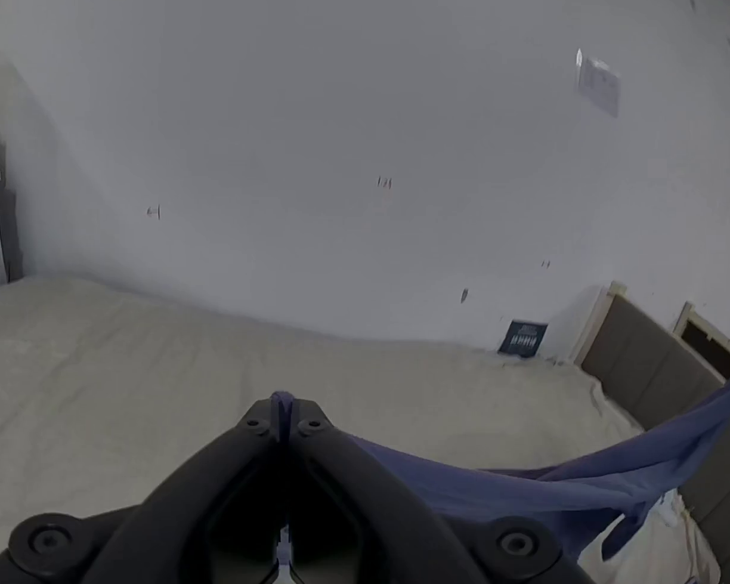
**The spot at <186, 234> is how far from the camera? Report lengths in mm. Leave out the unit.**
861

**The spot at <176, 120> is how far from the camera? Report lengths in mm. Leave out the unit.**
720

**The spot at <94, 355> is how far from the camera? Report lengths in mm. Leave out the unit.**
584

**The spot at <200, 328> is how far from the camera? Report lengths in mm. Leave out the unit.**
833

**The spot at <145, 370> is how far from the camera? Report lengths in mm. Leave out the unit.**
618

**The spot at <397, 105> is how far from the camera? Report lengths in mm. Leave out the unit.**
792

